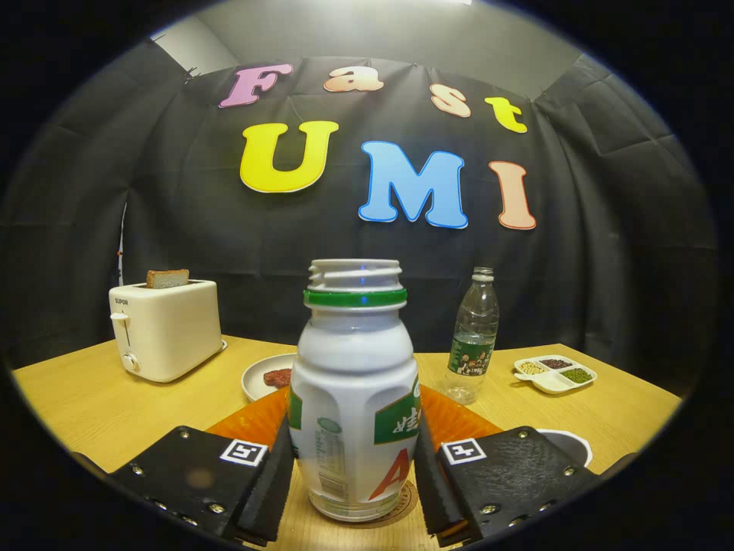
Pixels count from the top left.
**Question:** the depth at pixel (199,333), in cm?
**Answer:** Around 33.5 centimeters.

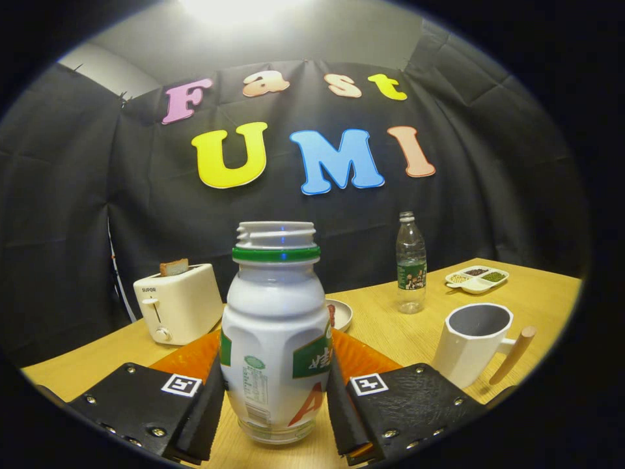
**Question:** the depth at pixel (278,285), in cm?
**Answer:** Around 8.3 centimeters.

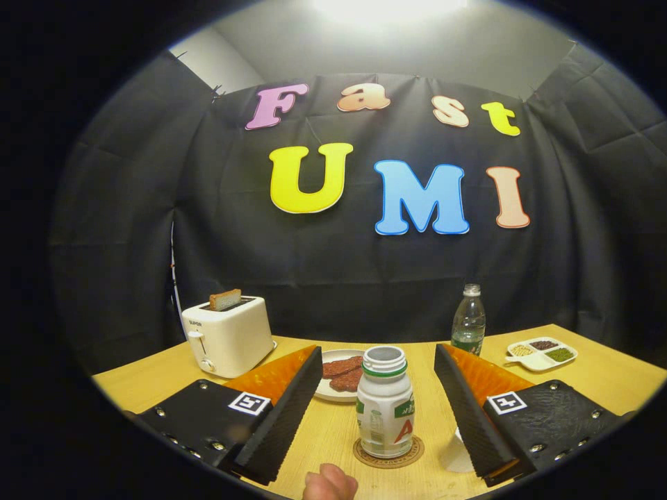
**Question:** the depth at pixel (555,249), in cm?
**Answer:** Around 57.5 centimeters.

